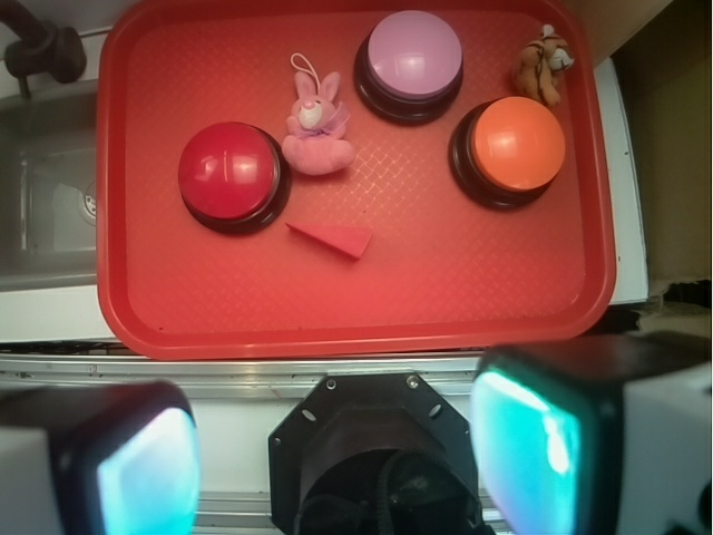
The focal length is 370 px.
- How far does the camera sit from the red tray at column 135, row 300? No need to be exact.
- About 12 in from the camera.
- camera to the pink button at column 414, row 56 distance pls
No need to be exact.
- Its depth is about 10 in.
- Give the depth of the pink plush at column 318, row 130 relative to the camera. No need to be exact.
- 11 in, roughly.
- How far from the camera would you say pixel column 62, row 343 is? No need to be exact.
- Maybe 12 in.
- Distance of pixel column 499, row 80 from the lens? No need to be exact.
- Estimated at 12 in.
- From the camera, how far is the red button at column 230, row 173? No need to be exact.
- The camera is 11 in from the red button at column 230, row 173.
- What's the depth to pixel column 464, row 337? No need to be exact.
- Roughly 11 in.
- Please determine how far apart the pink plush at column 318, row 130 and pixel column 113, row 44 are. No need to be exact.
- Somewhere around 8 in.
